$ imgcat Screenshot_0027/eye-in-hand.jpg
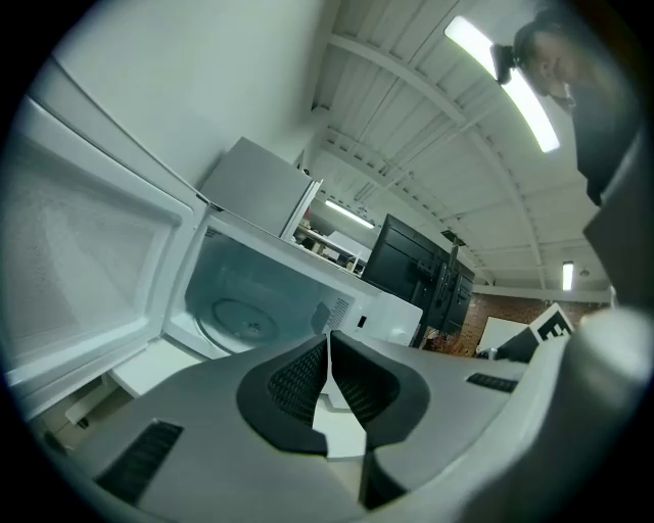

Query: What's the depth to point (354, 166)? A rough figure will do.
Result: 91 in
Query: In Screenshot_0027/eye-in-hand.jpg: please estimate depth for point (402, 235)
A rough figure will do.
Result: 47 in
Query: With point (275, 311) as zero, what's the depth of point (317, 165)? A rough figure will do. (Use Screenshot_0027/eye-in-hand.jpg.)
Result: 91 in
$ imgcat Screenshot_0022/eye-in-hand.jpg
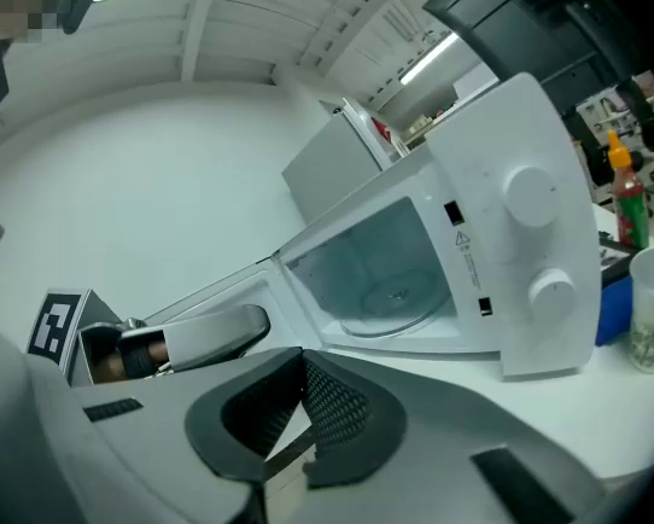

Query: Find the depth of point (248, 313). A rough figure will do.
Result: 5 in
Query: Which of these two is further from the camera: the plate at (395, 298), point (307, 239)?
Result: The plate at (395, 298)
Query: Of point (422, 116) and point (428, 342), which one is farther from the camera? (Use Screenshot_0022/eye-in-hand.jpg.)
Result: Point (422, 116)
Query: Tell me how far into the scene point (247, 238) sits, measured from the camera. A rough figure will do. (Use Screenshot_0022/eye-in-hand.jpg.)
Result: 34 in
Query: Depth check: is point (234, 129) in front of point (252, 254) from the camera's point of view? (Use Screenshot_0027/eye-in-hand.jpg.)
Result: No
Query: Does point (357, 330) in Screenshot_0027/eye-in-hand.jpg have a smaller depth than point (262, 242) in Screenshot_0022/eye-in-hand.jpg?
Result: Yes
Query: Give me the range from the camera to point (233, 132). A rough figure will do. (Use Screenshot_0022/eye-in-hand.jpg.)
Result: 39 in
